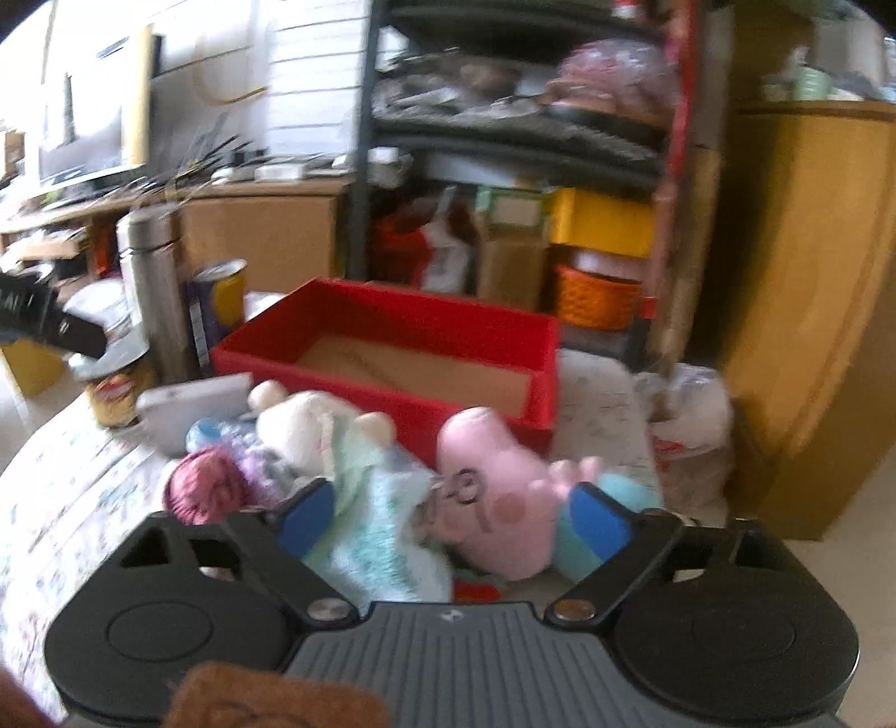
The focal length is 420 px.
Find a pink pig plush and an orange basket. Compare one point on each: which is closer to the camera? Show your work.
Pink pig plush: at (496, 502), depth ≈ 22.9 cm
Orange basket: at (592, 302), depth ≈ 85.2 cm
Comparison: 22.9 < 85.2
Closer: pink pig plush
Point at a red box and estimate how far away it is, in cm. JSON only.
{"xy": [465, 330], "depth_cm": 45.5}
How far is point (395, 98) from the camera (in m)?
0.599
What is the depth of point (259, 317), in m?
0.375
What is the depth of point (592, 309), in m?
0.861
